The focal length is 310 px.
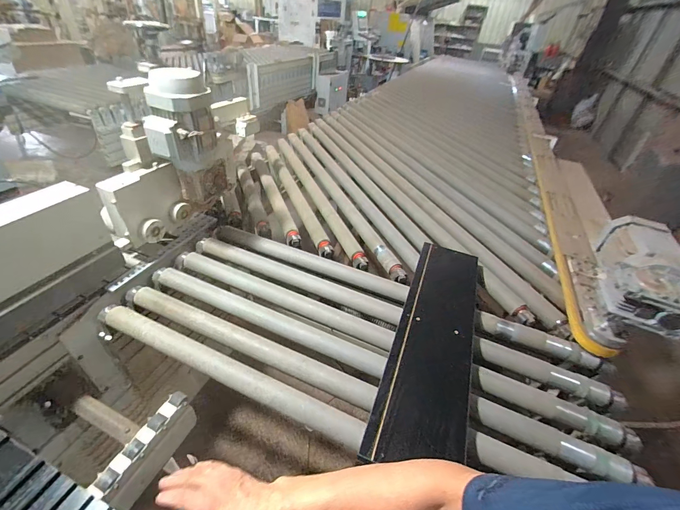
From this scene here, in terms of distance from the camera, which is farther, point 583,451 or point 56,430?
point 56,430

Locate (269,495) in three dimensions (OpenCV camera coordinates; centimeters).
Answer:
(-9.3, 32.0, 41.4)

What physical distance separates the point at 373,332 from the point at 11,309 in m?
0.798

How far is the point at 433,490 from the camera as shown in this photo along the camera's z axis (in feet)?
1.237

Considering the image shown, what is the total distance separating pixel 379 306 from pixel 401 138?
164.1cm

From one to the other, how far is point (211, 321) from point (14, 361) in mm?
413

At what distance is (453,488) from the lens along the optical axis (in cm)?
36.6

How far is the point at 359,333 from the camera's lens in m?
0.789

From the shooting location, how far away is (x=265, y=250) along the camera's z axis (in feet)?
3.519

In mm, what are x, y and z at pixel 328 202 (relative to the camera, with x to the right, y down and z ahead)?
(-47, -219, 1294)

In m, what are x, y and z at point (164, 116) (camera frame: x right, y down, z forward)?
(-0.417, -0.328, 0.740)

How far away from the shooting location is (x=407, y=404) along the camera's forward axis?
605 millimetres

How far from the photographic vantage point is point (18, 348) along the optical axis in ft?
2.263

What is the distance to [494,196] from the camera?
5.108ft

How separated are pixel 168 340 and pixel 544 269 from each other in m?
1.168

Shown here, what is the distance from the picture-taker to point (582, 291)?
0.881 m

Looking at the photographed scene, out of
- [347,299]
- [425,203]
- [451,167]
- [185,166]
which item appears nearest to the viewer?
[185,166]

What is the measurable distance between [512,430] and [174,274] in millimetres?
937

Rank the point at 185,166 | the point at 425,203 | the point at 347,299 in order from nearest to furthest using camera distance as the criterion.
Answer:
the point at 185,166 → the point at 347,299 → the point at 425,203

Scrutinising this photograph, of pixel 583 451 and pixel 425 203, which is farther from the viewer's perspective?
pixel 425 203

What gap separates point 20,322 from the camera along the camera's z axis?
2.244 feet

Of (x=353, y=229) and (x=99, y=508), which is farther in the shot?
(x=353, y=229)

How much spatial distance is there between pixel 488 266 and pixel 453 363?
49.2 centimetres
